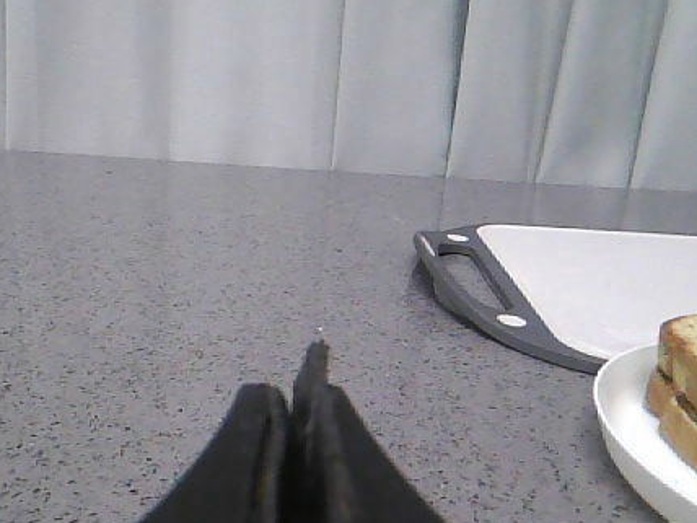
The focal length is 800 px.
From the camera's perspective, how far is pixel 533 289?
1.639 feet

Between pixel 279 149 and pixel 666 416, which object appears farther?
pixel 279 149

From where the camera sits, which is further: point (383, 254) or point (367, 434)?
point (383, 254)

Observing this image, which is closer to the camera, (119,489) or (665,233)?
(119,489)

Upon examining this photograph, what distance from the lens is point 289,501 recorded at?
113mm

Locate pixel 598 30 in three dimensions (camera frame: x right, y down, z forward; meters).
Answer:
(0.236, -0.219, 0.778)

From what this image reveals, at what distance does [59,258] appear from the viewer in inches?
19.32

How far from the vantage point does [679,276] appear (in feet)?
1.80

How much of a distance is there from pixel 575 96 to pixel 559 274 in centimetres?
32.8

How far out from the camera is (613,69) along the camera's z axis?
795 mm

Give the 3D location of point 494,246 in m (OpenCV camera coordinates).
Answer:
(0.104, -0.011, 0.581)

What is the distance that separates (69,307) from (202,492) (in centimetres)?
35.9

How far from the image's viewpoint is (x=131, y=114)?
2.493 feet

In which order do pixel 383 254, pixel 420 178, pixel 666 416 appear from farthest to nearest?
pixel 420 178
pixel 383 254
pixel 666 416

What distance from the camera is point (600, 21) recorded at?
775mm

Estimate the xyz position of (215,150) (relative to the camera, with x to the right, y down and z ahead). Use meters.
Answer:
(-0.131, -0.109, 0.781)

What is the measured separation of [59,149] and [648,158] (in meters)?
0.59

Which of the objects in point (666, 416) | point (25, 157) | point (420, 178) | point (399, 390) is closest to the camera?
point (666, 416)

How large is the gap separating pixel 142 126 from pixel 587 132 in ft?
1.44

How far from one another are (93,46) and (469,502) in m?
0.60

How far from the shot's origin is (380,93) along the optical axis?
0.78 meters

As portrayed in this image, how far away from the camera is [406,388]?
1.207ft

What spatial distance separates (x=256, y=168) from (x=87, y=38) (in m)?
0.20
